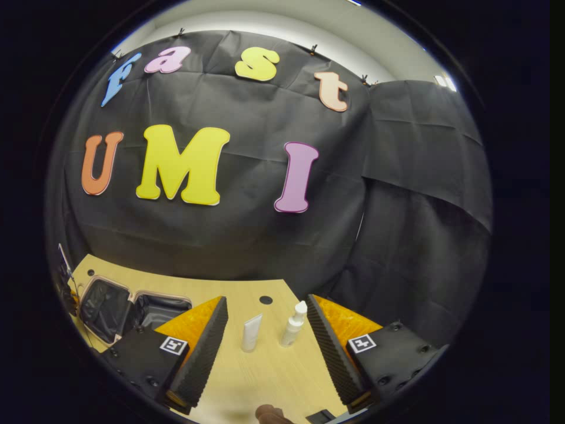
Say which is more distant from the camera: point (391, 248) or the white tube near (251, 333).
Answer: My answer is point (391, 248).
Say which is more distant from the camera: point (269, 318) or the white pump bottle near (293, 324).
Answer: My answer is point (269, 318).
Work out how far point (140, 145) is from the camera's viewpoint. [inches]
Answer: It's roughly 22.1 in from the lens.
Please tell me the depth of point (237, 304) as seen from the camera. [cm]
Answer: Estimated at 65.5 cm.
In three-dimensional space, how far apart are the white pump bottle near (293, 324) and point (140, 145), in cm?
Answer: About 88.2 cm.
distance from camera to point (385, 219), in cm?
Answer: Estimated at 90.7 cm.
